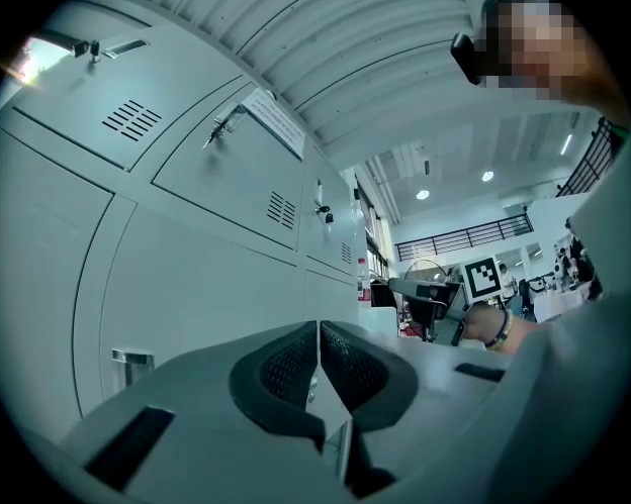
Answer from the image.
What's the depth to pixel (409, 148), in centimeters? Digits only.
339.9

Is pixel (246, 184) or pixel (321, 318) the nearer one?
pixel (246, 184)

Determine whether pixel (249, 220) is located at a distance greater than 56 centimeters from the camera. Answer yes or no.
no

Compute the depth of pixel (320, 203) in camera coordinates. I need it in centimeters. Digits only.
42.7

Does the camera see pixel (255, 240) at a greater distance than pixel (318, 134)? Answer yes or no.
no

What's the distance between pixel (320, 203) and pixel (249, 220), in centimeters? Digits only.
24.8

